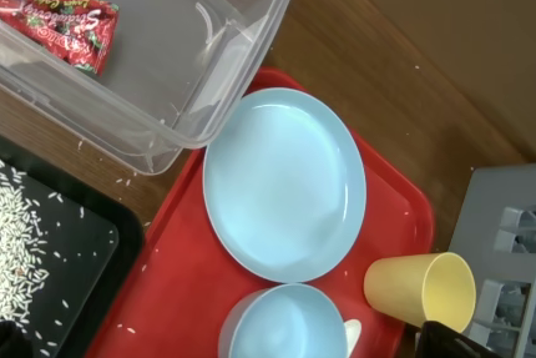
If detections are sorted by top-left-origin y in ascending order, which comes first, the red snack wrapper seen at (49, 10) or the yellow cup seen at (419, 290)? The red snack wrapper
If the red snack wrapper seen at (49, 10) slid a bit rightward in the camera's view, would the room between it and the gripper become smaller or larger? Smaller
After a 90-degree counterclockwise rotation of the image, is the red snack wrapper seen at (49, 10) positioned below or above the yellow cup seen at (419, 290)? Below
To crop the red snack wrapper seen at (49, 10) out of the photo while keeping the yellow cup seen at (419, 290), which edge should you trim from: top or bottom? Top
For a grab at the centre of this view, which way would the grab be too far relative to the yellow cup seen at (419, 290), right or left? Left
